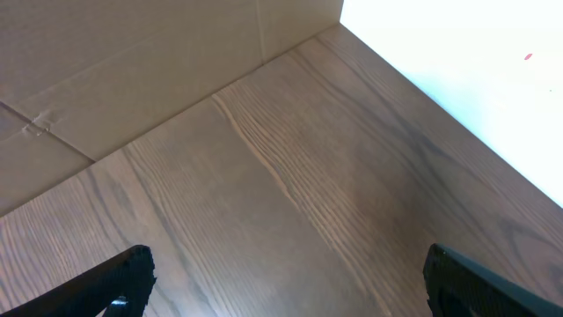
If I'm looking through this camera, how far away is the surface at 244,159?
Seen from the camera, the surface at 244,159 lies at a depth of 0.519 meters.
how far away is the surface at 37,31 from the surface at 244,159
The distance separating the surface at 244,159 and the surface at 37,31 is roughly 0.322 meters.
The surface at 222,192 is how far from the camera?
From the lens, the surface at 222,192 is about 0.492 meters away.
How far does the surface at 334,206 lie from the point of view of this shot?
The camera's distance to the surface at 334,206 comes out to 0.481 meters.
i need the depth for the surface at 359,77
The surface at 359,77 has a depth from the camera of 0.601 meters.
